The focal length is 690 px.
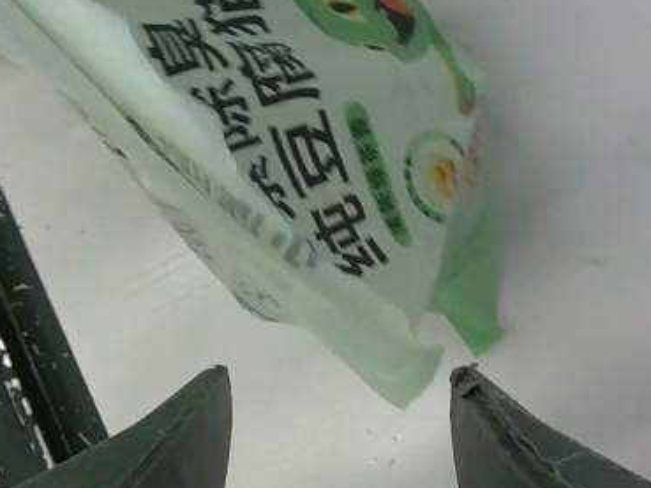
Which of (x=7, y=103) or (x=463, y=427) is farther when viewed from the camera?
(x=7, y=103)

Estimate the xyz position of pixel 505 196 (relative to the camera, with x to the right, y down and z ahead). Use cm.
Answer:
(9.8, -2.5, 37.5)

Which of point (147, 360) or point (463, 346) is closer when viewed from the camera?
point (463, 346)

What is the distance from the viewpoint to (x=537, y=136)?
0.37 m

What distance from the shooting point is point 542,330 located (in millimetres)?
362

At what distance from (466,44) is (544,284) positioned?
0.459ft

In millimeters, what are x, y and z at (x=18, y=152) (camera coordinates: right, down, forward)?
(-205, -61, 473)

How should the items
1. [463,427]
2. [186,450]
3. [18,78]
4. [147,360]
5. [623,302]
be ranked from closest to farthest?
[186,450] < [463,427] < [623,302] < [147,360] < [18,78]

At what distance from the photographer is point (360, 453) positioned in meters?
0.38

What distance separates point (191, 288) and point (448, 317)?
160 mm

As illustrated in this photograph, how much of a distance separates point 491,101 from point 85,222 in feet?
0.86

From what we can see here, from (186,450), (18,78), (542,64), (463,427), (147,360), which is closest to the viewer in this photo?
(186,450)

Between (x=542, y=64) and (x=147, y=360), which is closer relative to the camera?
(x=542, y=64)

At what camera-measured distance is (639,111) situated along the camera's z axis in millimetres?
360

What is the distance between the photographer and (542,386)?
1.176 ft

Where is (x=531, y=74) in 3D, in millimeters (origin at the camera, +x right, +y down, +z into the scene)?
(112, -91, 378)

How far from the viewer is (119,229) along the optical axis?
1.459 feet

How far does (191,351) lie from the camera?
1.383ft

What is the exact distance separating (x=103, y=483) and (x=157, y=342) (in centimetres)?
35.4

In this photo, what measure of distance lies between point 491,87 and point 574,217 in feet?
0.28

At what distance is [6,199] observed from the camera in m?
0.48

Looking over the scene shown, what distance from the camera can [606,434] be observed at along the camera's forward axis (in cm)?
34.7

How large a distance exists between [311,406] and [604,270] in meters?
0.18
